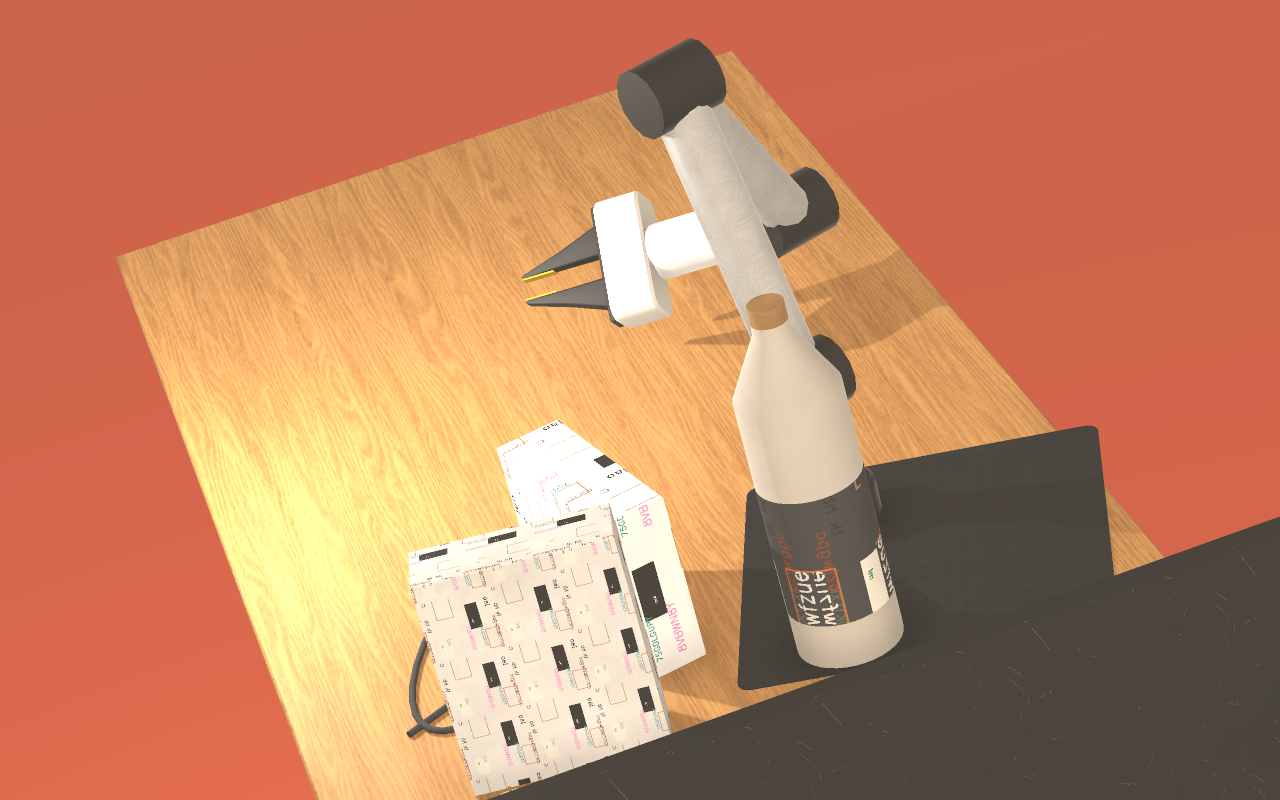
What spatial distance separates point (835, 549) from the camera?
3100 millimetres

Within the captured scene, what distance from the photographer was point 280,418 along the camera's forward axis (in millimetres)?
3786

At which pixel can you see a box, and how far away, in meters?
(539, 647), 3.059 meters

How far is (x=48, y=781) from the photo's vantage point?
488.9cm

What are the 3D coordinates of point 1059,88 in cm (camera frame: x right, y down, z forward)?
(63.2, -47.0, 595.2)

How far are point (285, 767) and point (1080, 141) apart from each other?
167.7 centimetres

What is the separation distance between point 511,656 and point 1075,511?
519mm

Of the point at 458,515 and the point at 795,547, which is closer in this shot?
the point at 795,547

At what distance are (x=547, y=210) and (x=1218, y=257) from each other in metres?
1.568

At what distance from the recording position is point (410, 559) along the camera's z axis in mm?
3068

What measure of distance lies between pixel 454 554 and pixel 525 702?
5.14 inches

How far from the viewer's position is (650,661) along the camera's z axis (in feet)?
10.127

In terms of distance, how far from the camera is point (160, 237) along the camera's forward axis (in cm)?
628.0

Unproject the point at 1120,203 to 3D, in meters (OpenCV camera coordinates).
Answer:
(0.677, -0.277, 5.567)

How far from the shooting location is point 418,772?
3.170m

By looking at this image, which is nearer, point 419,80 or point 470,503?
point 470,503

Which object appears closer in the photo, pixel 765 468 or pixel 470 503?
pixel 765 468

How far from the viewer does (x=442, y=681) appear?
3.067 metres
